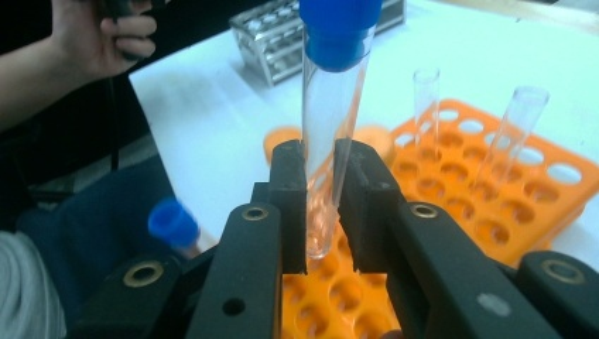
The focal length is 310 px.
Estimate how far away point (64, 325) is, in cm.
28.9
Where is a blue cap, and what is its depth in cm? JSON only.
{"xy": [339, 20], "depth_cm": 5.3}
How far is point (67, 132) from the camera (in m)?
1.242
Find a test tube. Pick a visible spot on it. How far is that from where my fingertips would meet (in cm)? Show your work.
Where the fingertips would meet: at (323, 187), depth ≈ 11.2 cm
Test tube: at (529, 100), depth ≈ 14.9 cm
Ahead = object depth − fingertip depth = 14.9 − 11.2 = 3.7 cm
Right of the fingertips ≈ 10.4 cm
Down from the fingertips ≈ -4.0 cm
Straight-line distance = √(ahead² + right² + down²) = √(3.7² + 10.4² + (-4.0)²) = 11.7 cm
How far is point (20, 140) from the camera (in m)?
0.422
